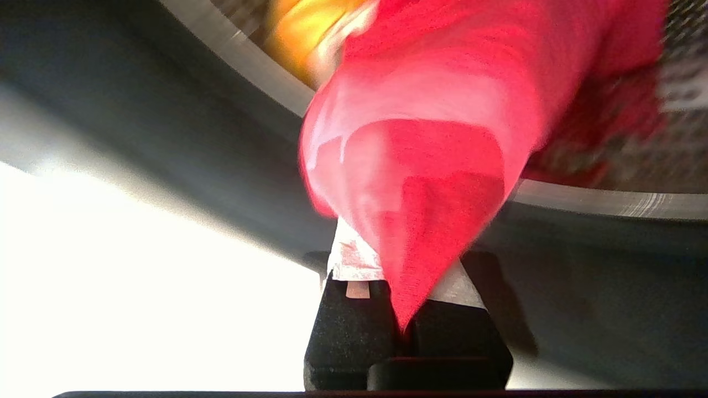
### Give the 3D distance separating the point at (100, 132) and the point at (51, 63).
37 mm

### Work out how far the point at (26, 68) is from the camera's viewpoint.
165 mm

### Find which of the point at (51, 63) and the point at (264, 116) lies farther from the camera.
The point at (264, 116)

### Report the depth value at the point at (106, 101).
187 mm

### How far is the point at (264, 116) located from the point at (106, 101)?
81 mm

